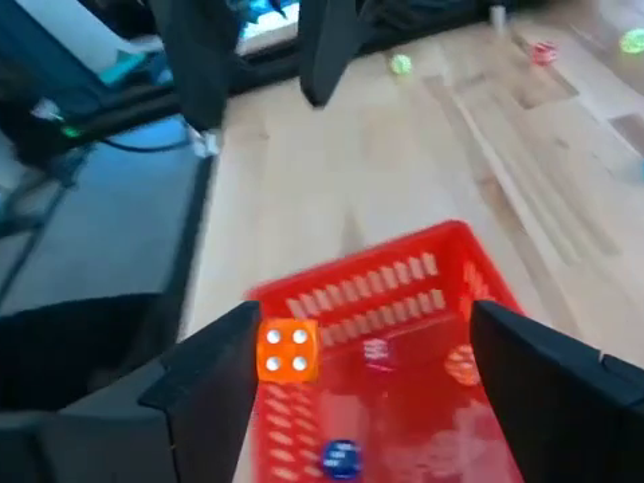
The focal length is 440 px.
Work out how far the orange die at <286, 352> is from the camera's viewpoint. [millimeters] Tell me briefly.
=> Looks like 106 mm.
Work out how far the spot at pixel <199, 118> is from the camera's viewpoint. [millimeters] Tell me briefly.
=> Looks like 148 mm.
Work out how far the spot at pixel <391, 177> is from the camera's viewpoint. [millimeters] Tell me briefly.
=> Looks like 334 mm.
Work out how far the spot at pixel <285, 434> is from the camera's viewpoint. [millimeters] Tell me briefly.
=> Looks like 183 mm.
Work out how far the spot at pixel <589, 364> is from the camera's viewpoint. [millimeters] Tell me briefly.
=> Looks like 69 mm.
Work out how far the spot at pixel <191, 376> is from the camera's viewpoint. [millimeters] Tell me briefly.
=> Looks like 68 mm.
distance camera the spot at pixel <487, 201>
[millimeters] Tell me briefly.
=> Somewhere near 288 mm.
